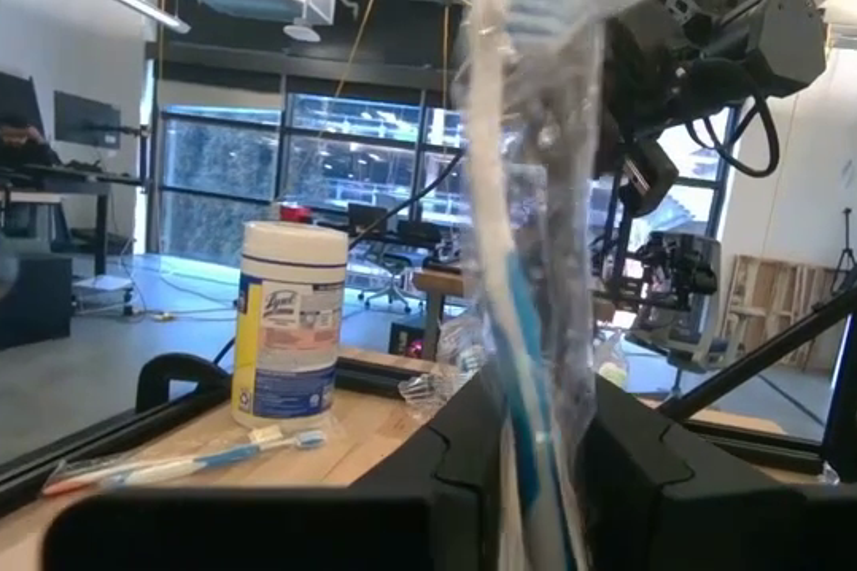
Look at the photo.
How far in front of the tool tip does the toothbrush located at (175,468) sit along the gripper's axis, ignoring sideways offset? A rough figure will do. 254 mm
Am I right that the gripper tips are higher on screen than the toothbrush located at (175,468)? yes
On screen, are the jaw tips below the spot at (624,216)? yes
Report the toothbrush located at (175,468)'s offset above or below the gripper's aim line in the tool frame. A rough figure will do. down by 232 mm
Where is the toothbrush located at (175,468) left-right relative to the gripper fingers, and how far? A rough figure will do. left by 274 mm
